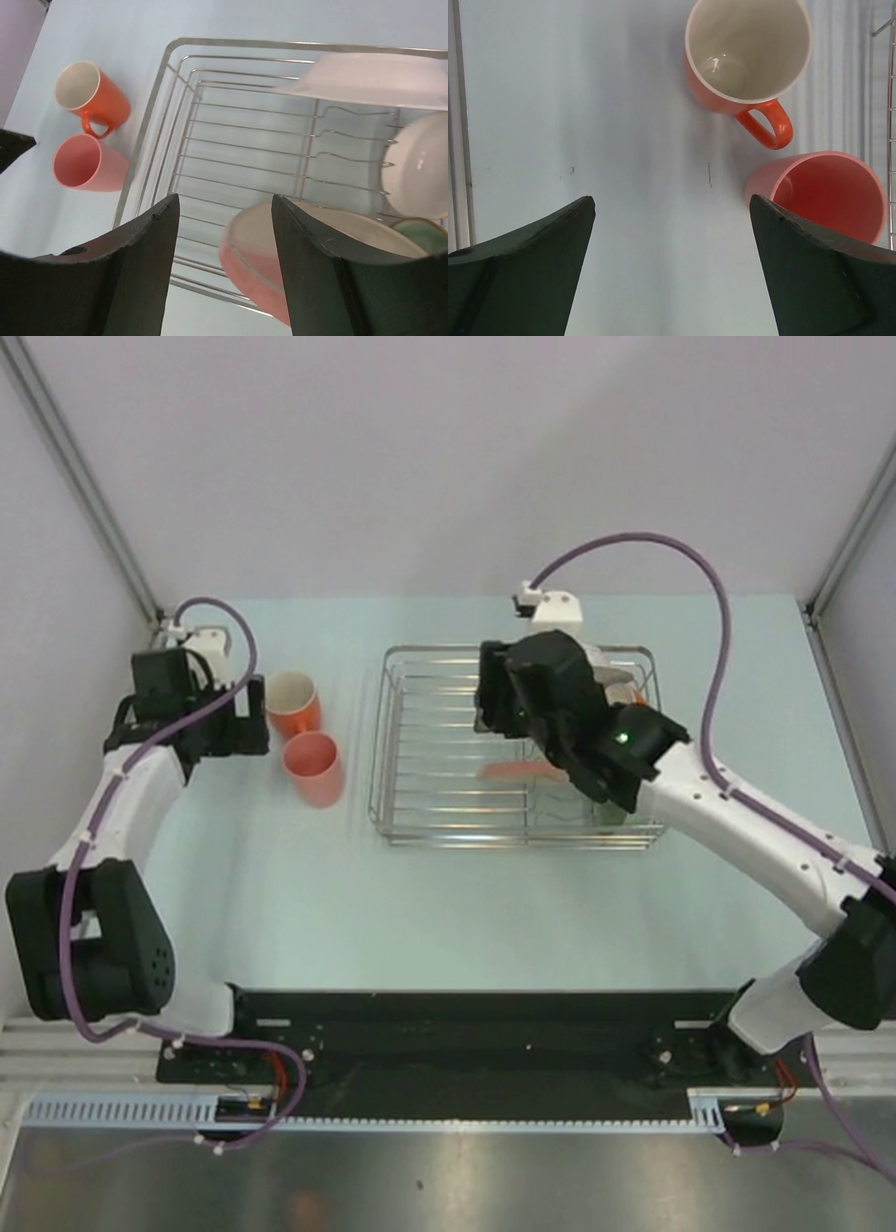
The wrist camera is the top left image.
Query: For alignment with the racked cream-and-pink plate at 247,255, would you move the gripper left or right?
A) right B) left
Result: A)
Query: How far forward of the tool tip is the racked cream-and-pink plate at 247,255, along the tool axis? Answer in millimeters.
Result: 7 mm
